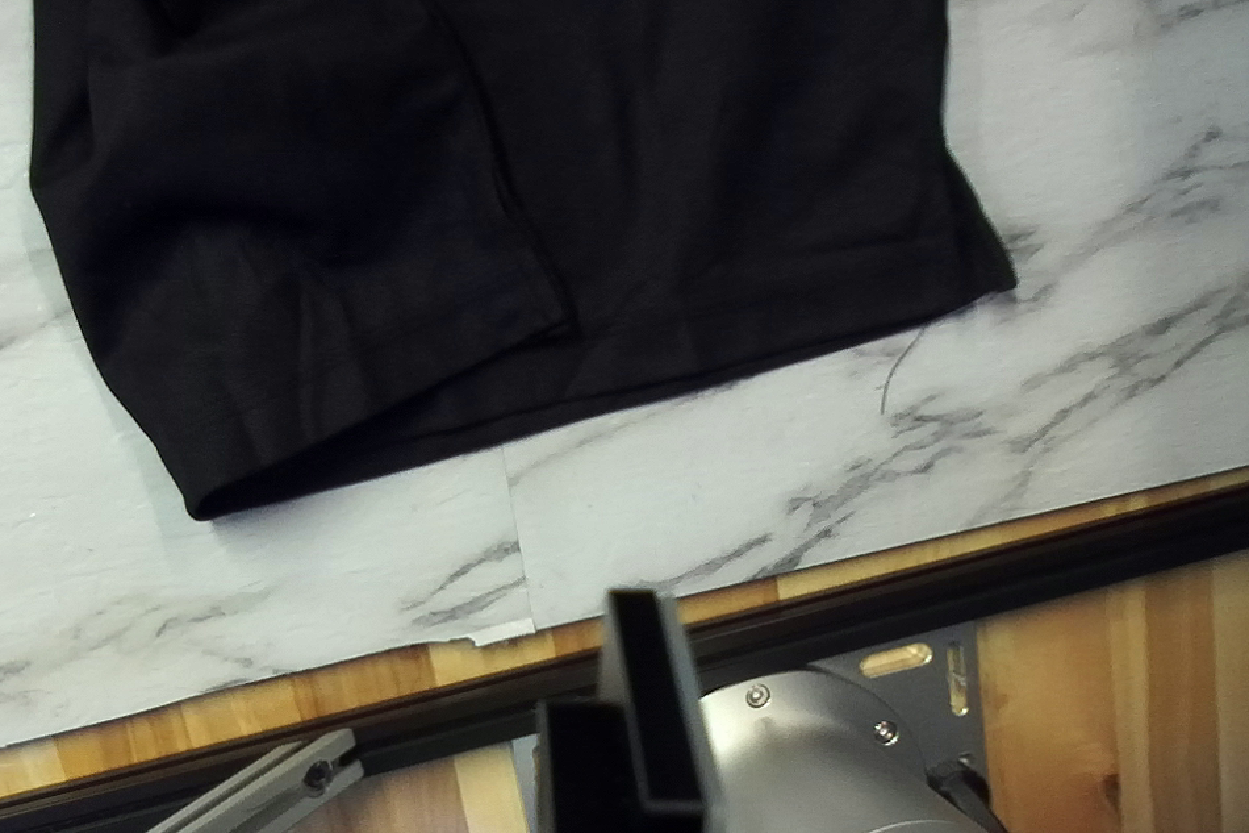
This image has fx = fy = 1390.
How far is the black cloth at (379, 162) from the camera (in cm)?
46.0
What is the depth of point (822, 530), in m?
0.51
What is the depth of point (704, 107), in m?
0.46
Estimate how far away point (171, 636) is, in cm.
47.9
